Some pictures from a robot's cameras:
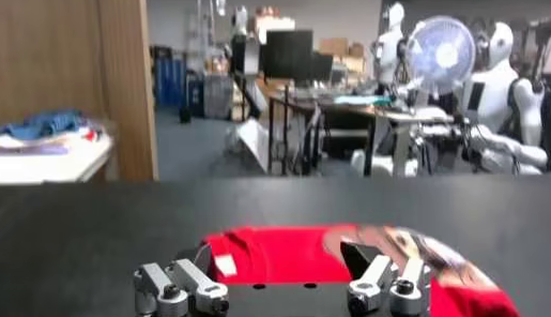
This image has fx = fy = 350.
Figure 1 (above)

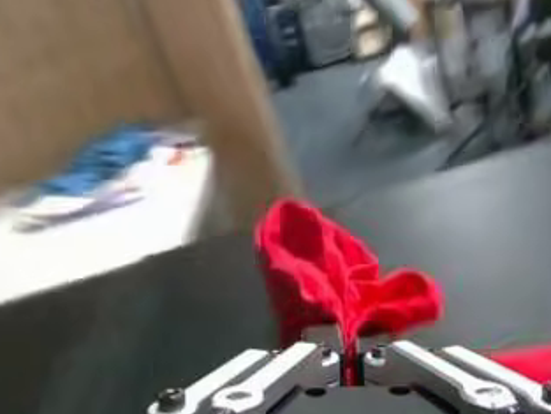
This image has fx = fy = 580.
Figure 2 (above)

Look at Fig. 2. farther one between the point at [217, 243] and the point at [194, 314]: The point at [217, 243]
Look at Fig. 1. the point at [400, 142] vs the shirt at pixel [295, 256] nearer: The shirt at pixel [295, 256]
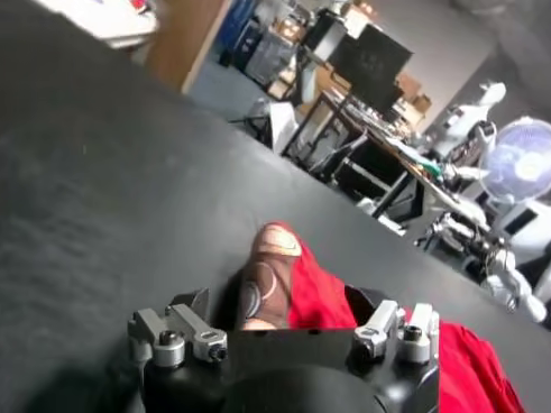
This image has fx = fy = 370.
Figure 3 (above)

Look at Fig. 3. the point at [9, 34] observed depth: 1.2ft
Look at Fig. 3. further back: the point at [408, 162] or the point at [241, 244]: The point at [408, 162]
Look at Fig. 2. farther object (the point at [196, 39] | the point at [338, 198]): The point at [338, 198]
